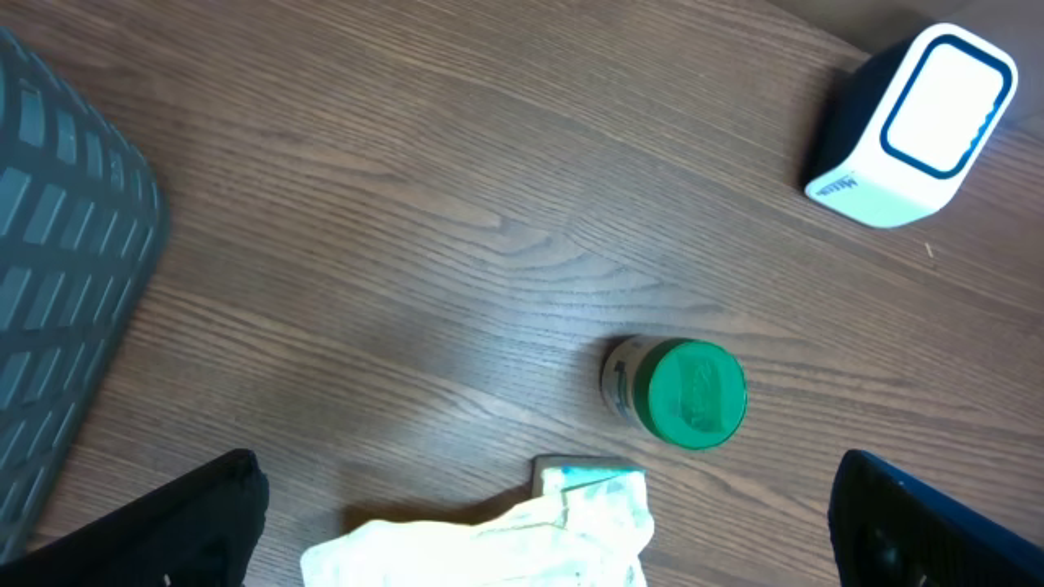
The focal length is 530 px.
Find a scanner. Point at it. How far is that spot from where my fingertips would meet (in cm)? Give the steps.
Where the fingertips would meet: at (519, 482), depth ≈ 9.5 cm
Scanner: at (912, 121), depth ≈ 36.7 cm
Forward = object depth − fingertip depth = 36.7 − 9.5 = 27.2 cm
Right of the fingertips ≈ 27.3 cm
Down from the fingertips ≈ -15.5 cm
Distance = √(forward² + right² + down²) = √(27.2² + 27.3² + (-15.5)²) = 41.5 cm
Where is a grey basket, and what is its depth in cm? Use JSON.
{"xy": [66, 245], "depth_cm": 22.1}
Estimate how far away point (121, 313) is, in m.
0.303
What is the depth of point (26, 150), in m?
0.184
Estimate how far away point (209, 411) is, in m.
0.340
